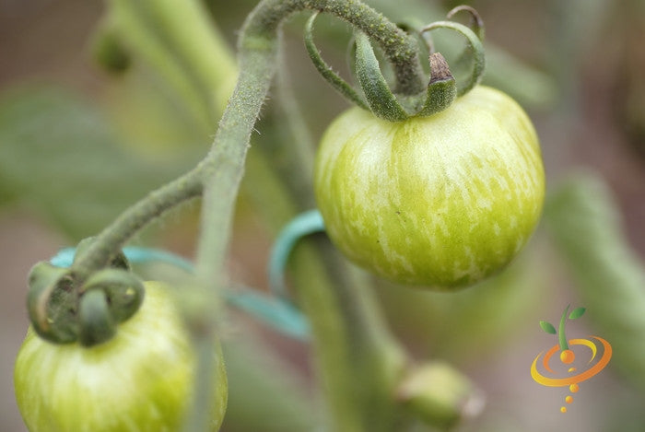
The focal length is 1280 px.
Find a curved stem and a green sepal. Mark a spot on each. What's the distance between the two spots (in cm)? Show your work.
Curved stem: at (135, 222), depth ≈ 20.9 cm
Green sepal: at (328, 68), depth ≈ 22.5 cm
Difference in the image plane ≈ 4.2 cm
Depth difference = 22.5 - 20.9 = 1.6 cm
Straight-line distance = √(difference in the image plane² + depth difference²) = √(4.2² + 1.6²) = 4.5 cm
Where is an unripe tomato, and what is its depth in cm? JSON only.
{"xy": [432, 190], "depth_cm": 22.4}
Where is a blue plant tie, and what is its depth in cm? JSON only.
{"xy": [232, 297], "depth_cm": 31.6}
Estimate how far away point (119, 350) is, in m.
0.218
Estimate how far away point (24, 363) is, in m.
0.222
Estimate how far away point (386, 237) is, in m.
0.228
